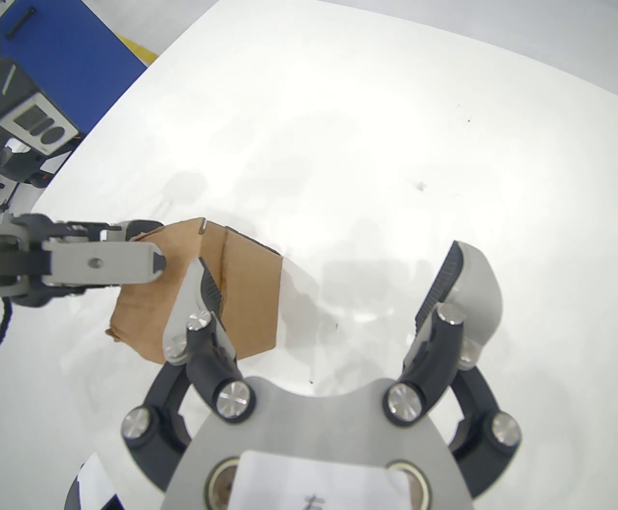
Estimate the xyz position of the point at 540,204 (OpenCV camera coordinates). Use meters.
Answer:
(0.175, -0.030, 0.175)

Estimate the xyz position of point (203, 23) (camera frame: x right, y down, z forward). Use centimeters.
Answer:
(-20.8, -40.4, 39.9)

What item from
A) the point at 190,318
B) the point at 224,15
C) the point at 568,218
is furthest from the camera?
the point at 224,15

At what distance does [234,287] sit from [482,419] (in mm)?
138

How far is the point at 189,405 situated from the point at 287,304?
0.13 meters

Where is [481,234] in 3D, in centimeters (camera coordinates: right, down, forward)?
(13.0, -0.7, 18.1)

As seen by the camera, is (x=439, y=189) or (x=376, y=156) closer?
(x=439, y=189)

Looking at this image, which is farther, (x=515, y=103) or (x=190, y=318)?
(x=515, y=103)

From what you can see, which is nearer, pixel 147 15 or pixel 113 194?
pixel 113 194

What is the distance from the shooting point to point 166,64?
0.39 meters

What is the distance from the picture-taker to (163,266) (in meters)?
0.14

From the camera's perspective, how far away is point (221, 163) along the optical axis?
0.28 m

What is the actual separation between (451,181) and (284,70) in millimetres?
254

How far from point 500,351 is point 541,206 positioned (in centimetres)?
11.5

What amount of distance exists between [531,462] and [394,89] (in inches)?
12.89

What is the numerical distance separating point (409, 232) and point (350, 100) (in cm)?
16.4

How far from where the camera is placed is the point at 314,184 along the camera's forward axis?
0.23 meters

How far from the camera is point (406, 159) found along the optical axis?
0.708ft

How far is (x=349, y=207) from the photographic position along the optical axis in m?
0.22

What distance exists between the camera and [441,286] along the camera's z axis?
8.8 centimetres

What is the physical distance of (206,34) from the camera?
38.3 centimetres

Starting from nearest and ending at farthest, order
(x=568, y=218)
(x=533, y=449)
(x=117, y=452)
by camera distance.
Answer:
(x=533, y=449) < (x=568, y=218) < (x=117, y=452)

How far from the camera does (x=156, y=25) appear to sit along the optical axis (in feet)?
6.50
